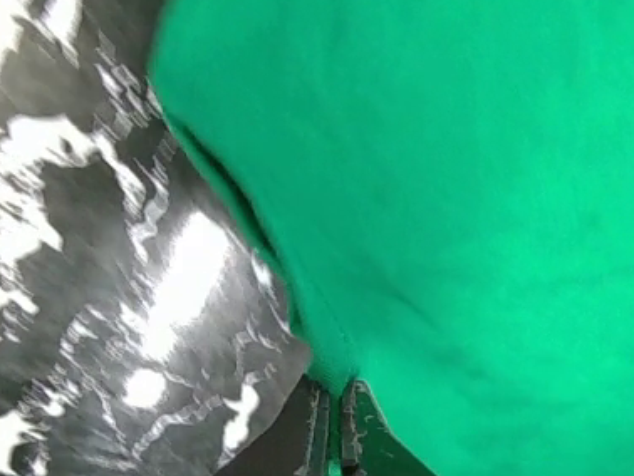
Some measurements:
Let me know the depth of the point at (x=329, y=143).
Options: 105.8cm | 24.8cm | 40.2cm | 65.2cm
24.8cm
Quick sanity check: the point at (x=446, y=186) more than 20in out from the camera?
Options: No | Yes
No
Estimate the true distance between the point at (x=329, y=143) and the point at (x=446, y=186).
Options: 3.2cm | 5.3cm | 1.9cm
5.3cm
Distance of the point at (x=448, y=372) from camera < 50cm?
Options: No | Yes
Yes
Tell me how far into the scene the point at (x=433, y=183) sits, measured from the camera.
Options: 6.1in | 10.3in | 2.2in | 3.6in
10.3in
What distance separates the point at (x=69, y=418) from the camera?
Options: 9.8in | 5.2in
9.8in
